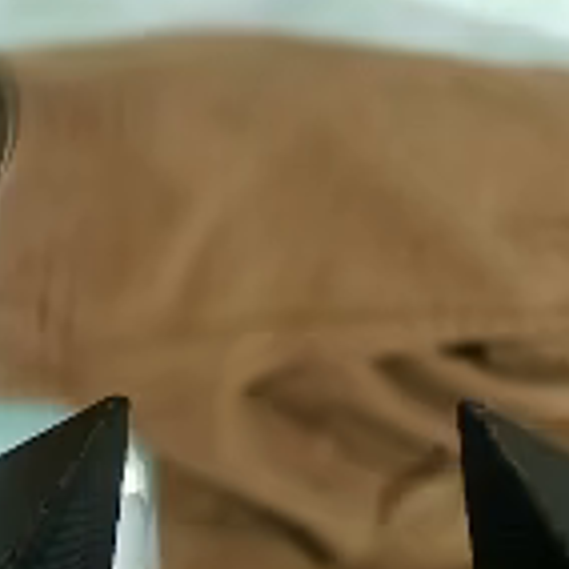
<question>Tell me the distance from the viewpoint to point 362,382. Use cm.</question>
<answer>Roughly 33.6 cm from the viewpoint.</answer>
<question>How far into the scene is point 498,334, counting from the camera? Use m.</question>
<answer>Approximately 0.369 m.</answer>
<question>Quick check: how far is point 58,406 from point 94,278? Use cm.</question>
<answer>Roughly 3.8 cm in a straight line.</answer>
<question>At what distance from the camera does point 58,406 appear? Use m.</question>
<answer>Approximately 0.266 m.</answer>
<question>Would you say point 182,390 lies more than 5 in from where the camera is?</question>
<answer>Yep.</answer>
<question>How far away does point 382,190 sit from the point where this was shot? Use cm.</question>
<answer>Maybe 30.5 cm.</answer>
